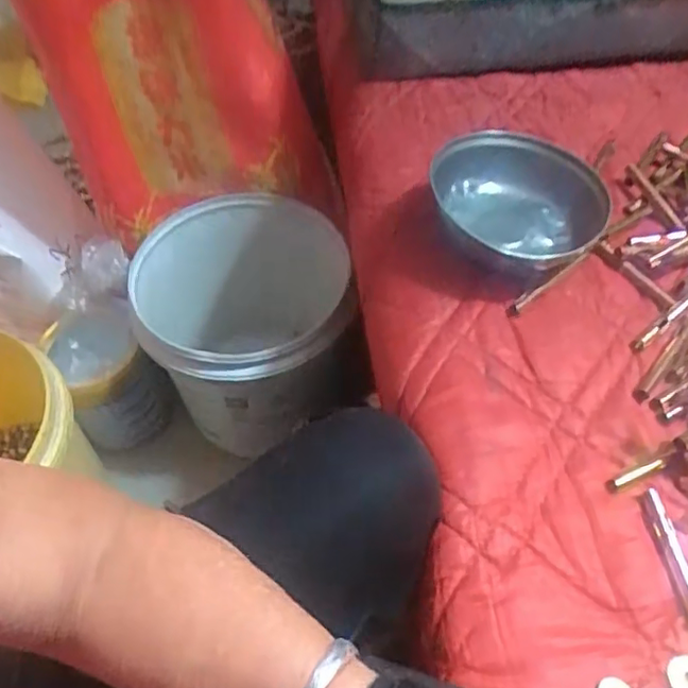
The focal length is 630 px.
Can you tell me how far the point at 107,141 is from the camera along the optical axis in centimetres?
92.8

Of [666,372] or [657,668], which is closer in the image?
[657,668]

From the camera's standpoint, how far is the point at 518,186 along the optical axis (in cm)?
52.5

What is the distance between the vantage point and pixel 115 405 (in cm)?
85.7

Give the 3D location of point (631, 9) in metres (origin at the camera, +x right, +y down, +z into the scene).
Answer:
(0.268, -0.313, 0.588)

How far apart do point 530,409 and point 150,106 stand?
662mm

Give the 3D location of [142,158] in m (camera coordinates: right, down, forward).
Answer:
(-0.289, -0.266, 0.904)

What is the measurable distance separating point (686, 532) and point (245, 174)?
27.41 inches

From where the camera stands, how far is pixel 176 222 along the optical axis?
83.5 cm

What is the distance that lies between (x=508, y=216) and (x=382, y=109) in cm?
19.7

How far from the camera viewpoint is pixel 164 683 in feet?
0.894

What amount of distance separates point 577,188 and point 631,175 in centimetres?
6.9

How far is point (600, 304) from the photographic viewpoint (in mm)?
471

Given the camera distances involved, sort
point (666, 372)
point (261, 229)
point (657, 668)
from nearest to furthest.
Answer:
point (657, 668) < point (666, 372) < point (261, 229)

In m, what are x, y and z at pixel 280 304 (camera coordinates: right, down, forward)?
(-0.104, -0.065, 1.033)

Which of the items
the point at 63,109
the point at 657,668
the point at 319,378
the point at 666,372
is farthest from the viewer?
the point at 63,109

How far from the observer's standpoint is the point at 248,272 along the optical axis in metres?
0.976

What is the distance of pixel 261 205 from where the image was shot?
2.681 feet

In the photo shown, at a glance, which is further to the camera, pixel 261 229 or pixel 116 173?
pixel 116 173

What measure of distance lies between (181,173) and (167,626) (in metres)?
0.731

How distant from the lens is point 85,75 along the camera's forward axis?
0.876 m

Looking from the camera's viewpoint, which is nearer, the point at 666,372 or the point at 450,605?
the point at 450,605

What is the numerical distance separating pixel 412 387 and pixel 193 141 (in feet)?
1.776
